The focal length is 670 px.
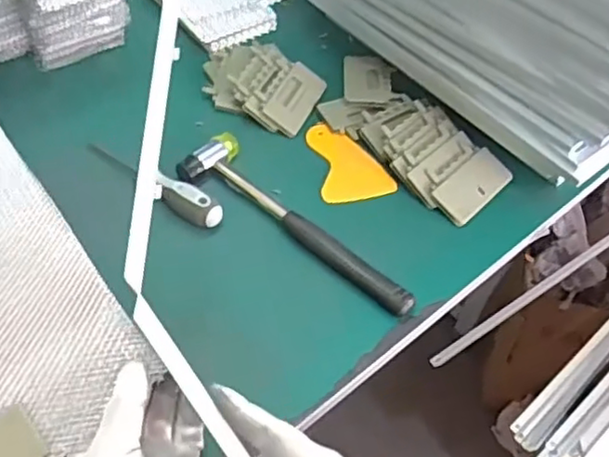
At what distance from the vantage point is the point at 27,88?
0.67 metres

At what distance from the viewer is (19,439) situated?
0.41 meters

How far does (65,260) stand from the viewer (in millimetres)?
474

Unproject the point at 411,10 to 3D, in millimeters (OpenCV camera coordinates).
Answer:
(99, -201, 613)

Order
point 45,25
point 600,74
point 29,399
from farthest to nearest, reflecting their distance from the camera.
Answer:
point 45,25, point 600,74, point 29,399

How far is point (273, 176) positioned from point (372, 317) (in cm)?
16.9

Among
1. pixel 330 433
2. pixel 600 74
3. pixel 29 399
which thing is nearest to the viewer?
pixel 29 399

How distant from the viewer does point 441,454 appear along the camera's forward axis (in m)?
1.17

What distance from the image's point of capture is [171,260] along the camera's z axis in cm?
57.2

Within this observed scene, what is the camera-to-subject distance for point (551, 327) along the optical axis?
1.13m

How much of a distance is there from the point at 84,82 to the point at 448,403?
32.34 inches

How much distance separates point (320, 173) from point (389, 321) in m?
0.16

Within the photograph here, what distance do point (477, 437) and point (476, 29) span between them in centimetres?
81.2

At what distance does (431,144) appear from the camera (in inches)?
24.58

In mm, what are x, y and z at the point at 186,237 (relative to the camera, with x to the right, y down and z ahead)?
(-101, 8, 573)

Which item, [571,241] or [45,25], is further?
[571,241]

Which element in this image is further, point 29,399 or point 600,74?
point 600,74

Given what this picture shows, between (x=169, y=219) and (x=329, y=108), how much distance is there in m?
0.21

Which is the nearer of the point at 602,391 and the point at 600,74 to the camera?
the point at 600,74

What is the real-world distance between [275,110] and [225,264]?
6.51 inches

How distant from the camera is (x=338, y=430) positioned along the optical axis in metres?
1.15

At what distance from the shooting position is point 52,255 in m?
0.48

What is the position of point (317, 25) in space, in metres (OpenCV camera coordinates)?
(0.014, -0.230, 0.755)
